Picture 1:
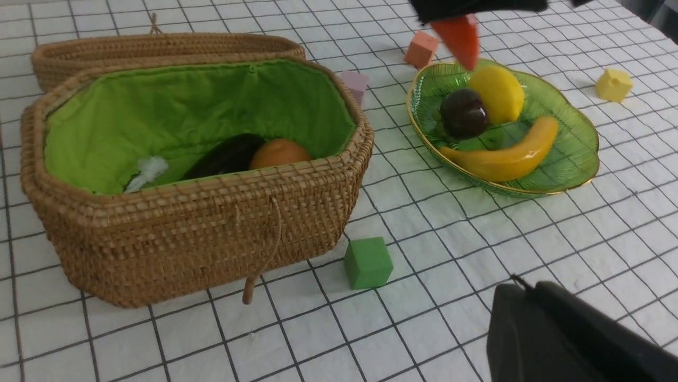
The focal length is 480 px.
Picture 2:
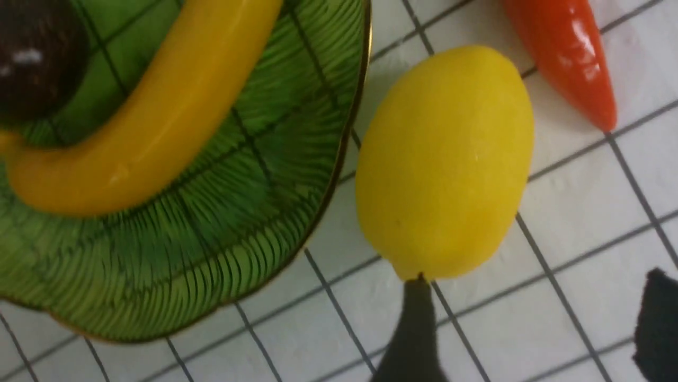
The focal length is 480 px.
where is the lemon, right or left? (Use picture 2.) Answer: Right.
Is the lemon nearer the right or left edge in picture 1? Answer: Right.
